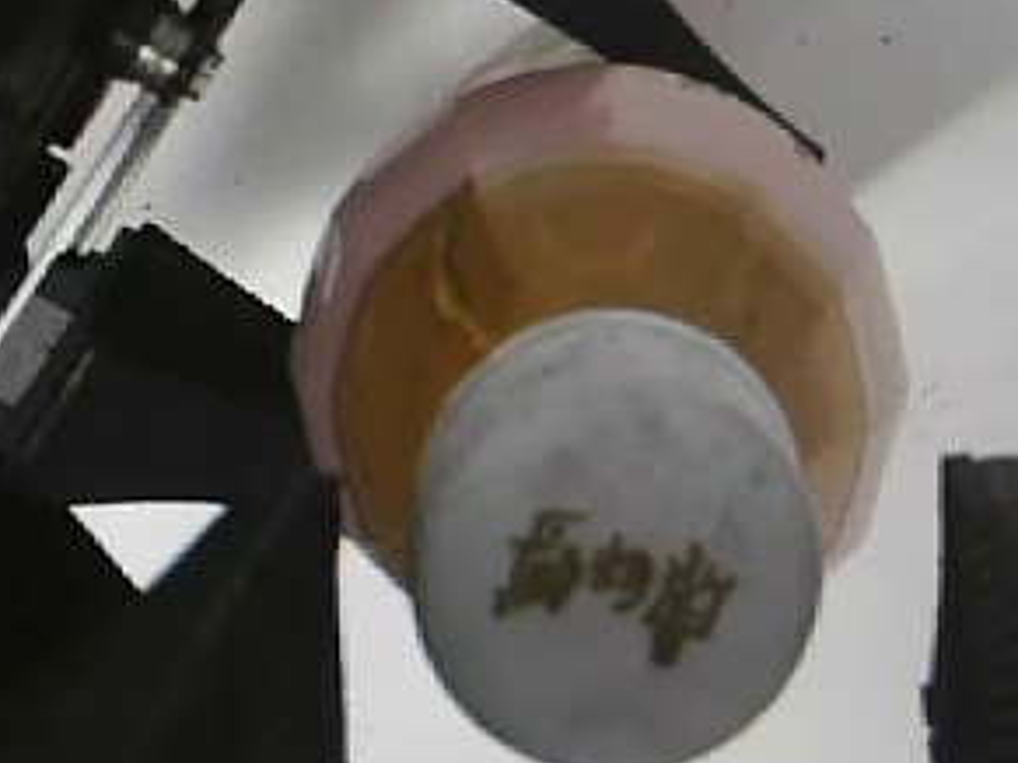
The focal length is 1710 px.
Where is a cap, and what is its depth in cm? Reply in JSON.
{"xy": [620, 551], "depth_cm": 11.1}
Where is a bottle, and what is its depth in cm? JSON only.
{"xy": [603, 348], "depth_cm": 11.4}
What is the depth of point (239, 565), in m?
0.100
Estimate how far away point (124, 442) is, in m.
0.191
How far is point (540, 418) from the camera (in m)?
0.111
